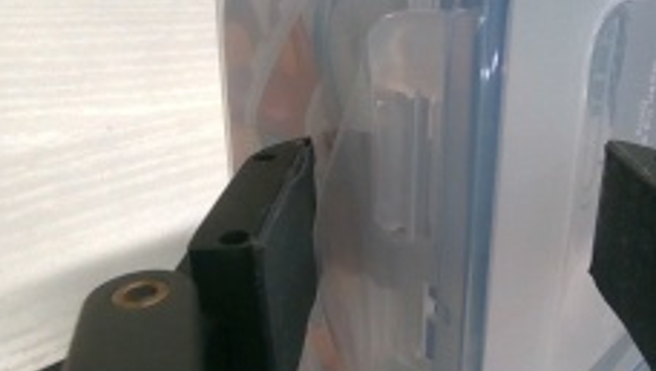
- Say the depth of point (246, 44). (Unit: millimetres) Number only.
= 147
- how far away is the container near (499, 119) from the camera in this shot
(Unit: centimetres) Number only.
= 9.3
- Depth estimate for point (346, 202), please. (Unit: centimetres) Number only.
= 12.0
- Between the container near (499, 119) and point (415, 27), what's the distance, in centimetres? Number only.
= 1.9
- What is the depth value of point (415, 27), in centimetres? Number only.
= 9.4
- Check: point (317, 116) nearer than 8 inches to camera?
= Yes.
